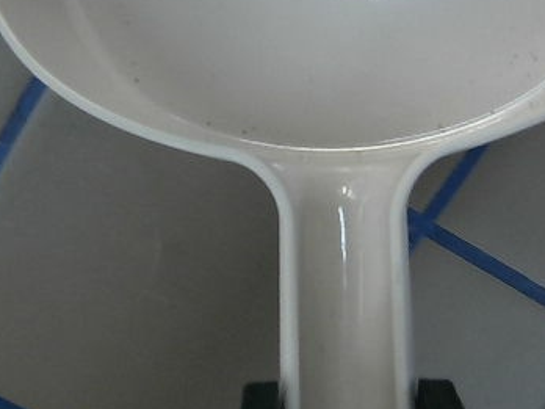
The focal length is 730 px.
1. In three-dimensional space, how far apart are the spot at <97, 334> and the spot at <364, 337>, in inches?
I'd say 13.1in.
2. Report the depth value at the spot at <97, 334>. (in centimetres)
Around 46.7cm.
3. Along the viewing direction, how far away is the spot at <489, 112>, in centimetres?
About 22.1cm from the camera.
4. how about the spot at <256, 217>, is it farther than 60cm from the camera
No.
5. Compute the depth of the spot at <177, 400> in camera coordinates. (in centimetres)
Around 48.1cm.
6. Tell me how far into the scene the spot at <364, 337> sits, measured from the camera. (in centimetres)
The spot at <364, 337> sits about 16.4cm away.
